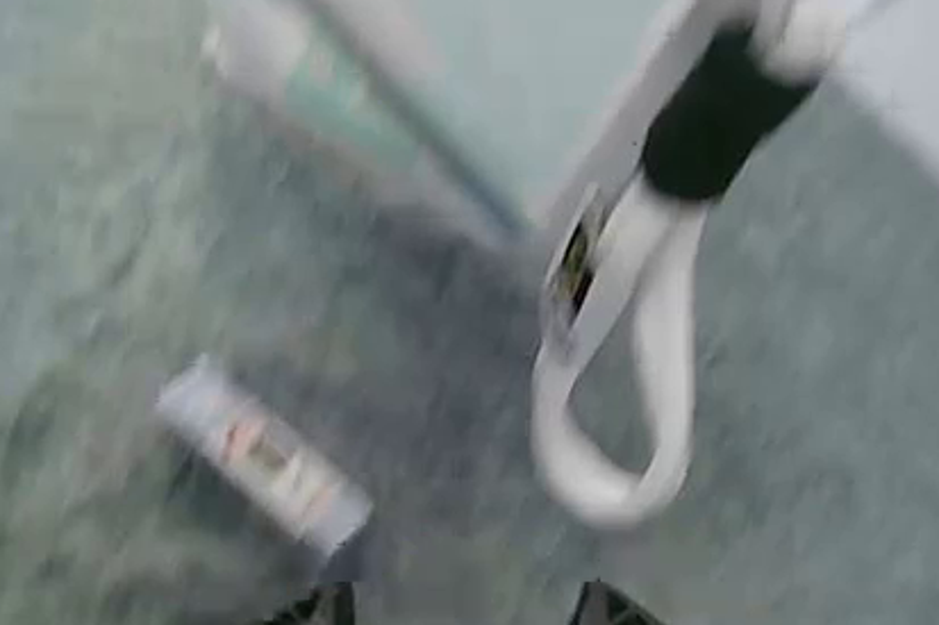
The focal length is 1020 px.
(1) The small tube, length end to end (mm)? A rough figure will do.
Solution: Roughly 65 mm
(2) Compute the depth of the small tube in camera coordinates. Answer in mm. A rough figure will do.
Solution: Roughly 263 mm
